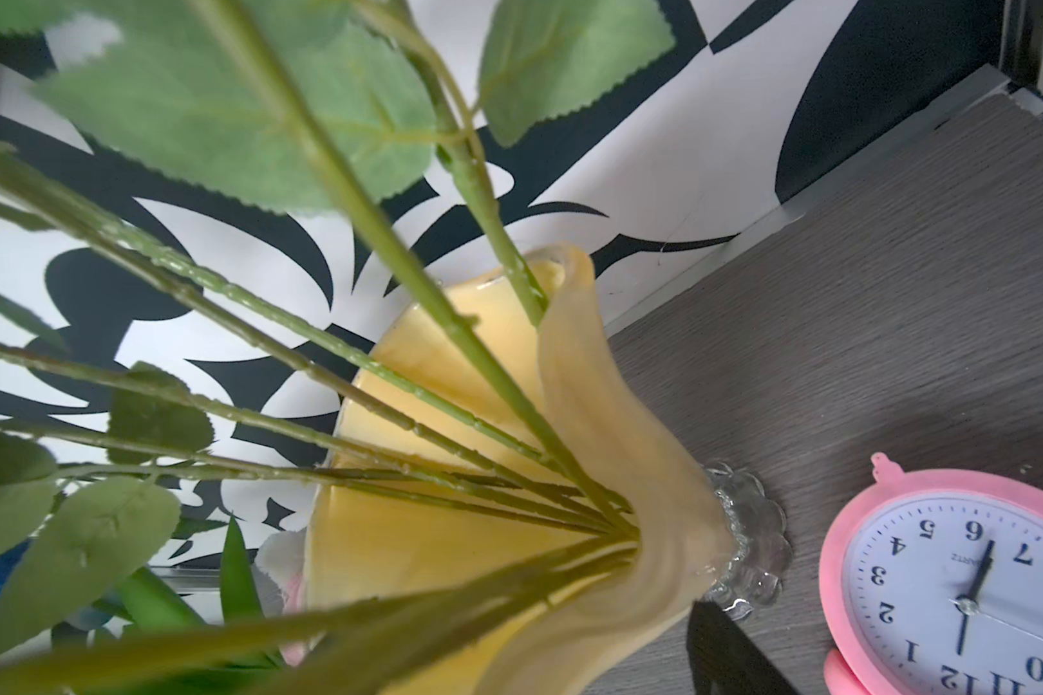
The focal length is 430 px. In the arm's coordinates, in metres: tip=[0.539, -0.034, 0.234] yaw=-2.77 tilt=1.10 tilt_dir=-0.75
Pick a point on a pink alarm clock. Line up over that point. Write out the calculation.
Pink alarm clock: at (1006, 624)
Going straight down, the gripper lands at: (804, 617)
Error right in the image ≈ 0.080 m
Error up in the image ≈ -0.001 m
Image right, in the arm's axes = (cos(yaw), sin(yaw)) = (cos(-2.77), sin(-2.77)) = (-0.932, -0.363)
Image up, in the arm's axes = (-sin(yaw), cos(yaw)) = (0.363, -0.932)
Move = error right · image right + error up · image up = 0.080 · (-0.932, -0.363) + (-0.001) · (0.363, -0.932) = (-0.075, -0.028) m
Goal = tip + move = (0.539, -0.034) + (-0.075, -0.028) = (0.464, -0.062) m
Distance to move = √((-0.075)² + (-0.028)²) = 0.080 m
Lined up already (within 0.02 m)? 0.080 ≥ 0.02, so no
